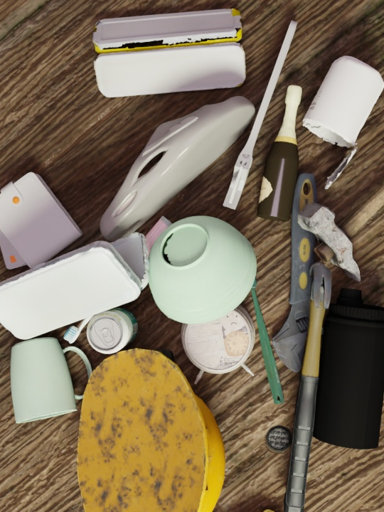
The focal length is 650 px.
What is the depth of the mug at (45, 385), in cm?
89.6
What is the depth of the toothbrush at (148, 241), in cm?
91.2
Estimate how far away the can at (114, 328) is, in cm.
87.4
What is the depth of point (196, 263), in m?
0.81
